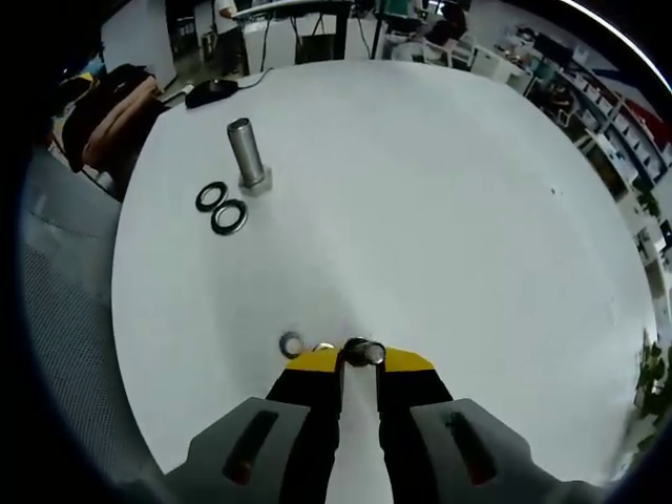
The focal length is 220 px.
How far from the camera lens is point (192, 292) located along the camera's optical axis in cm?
13.9

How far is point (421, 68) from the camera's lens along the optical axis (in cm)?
40.8

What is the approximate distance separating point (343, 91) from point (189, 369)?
0.394 m

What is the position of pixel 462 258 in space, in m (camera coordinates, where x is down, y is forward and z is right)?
(0.006, 0.169, 0.093)

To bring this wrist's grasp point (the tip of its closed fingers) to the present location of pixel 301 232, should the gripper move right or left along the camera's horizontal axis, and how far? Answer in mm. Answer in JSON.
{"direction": "left", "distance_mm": 48}

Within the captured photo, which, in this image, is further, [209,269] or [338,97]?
[338,97]

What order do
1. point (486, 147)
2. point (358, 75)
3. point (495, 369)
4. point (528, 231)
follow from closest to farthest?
point (495, 369) < point (528, 231) < point (486, 147) < point (358, 75)

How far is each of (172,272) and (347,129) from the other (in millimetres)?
235

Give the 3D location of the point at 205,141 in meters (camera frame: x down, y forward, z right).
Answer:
(-0.144, 0.219, -0.190)

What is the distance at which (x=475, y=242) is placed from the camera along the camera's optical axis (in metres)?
0.177

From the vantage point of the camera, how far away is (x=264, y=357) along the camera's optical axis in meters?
0.126

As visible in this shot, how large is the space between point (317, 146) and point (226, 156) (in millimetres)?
104

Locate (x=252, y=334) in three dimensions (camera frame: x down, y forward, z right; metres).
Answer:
(0.056, 0.132, -0.066)

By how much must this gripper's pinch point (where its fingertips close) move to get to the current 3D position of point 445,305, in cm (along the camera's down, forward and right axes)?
(-1.6, 2.3, 5.9)

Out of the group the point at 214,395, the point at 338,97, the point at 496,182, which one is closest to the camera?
the point at 214,395

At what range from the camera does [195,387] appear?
108 mm

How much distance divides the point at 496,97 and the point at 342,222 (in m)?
0.626

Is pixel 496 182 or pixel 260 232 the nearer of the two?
pixel 260 232

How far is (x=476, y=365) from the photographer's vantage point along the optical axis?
0.427ft

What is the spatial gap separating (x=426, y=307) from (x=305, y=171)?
0.158 meters

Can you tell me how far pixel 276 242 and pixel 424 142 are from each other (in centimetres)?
20.5

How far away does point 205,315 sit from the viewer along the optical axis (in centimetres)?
13.3

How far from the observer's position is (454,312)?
0.148m

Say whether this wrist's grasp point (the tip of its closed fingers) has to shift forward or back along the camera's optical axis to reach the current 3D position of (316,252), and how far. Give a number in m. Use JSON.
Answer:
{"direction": "forward", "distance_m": 0.034}

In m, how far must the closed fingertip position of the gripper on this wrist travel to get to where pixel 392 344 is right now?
0.020

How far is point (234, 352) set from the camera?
4.91 inches
